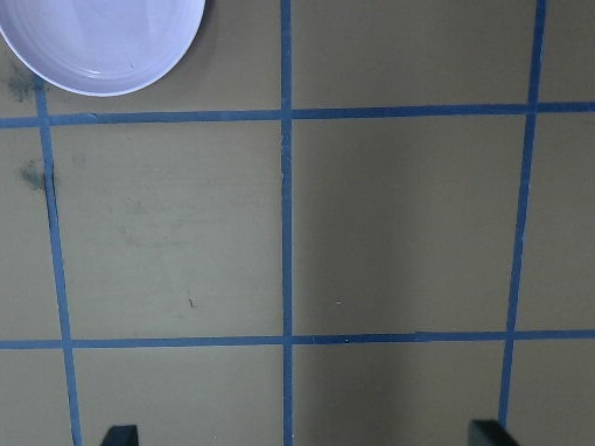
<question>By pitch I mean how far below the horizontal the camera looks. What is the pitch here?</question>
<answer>78°</answer>
